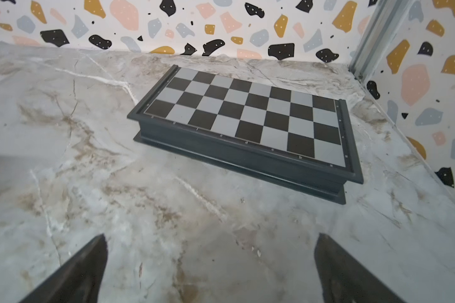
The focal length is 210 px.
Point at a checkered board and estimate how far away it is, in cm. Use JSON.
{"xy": [286, 121], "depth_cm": 24.7}
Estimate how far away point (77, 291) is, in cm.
7.6
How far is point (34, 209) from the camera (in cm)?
20.2
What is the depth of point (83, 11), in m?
0.431
